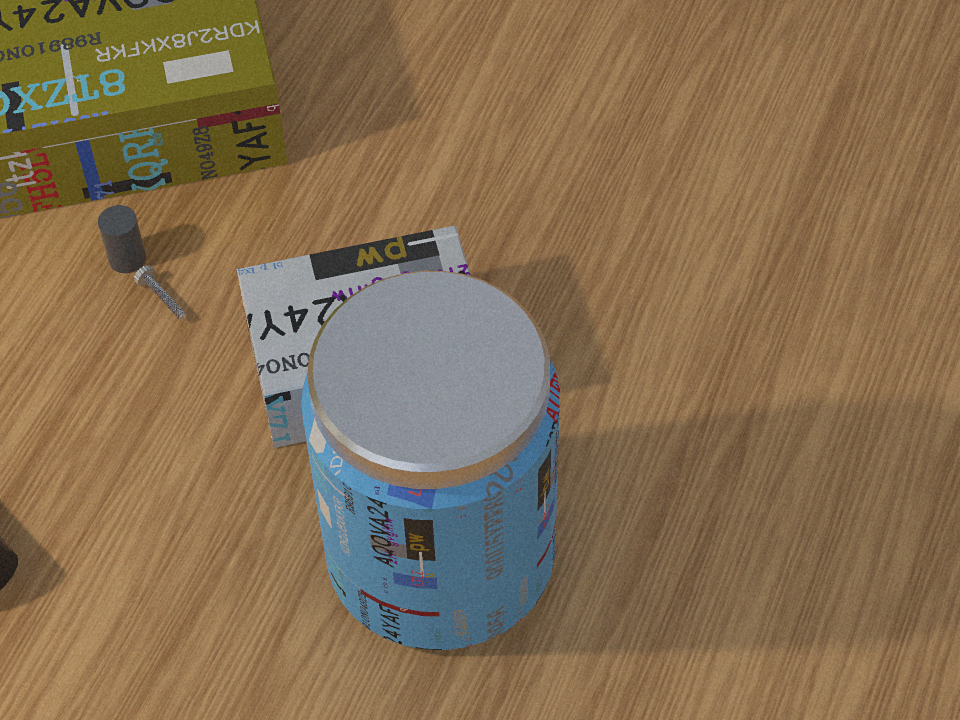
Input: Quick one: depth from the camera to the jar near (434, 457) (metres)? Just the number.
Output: 0.662
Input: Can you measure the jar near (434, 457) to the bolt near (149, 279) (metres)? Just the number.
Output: 0.245
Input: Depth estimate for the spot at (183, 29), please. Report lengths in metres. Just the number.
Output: 0.877
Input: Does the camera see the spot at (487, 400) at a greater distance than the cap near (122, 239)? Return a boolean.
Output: False
